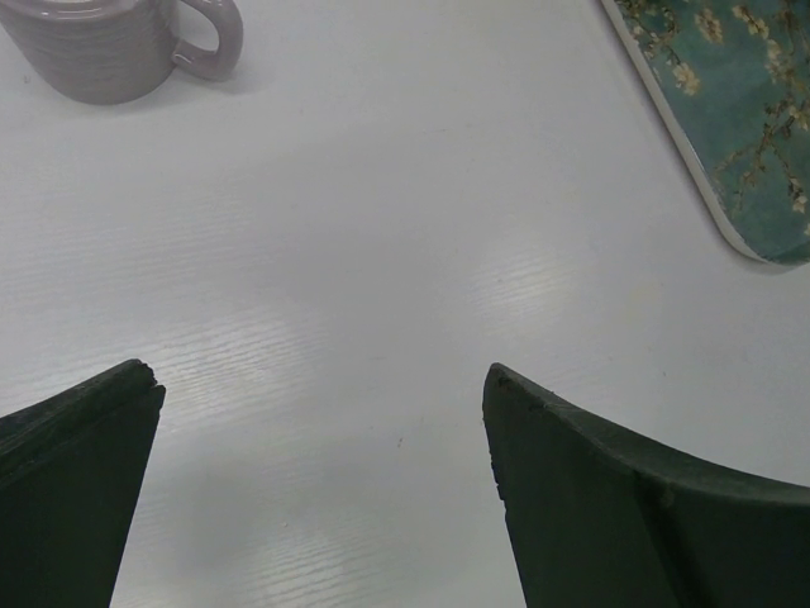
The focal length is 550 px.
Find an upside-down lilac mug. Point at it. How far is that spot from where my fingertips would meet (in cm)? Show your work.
Where the fingertips would meet: pixel (317, 371), depth: about 14.9 cm
Upside-down lilac mug: pixel (114, 43), depth: about 27.8 cm
Forward = object depth - fingertip depth = 27.8 - 14.9 = 12.9 cm
Right of the fingertips: about -10.8 cm
Down from the fingertips: about -15.3 cm
Total distance = sqrt(forward^2 + right^2 + down^2) = sqrt(12.9^2 + (-10.8)^2 + (-15.3)^2) = 22.7 cm
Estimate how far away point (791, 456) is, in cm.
36.4
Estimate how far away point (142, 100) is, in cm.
33.7
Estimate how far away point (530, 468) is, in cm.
11.0
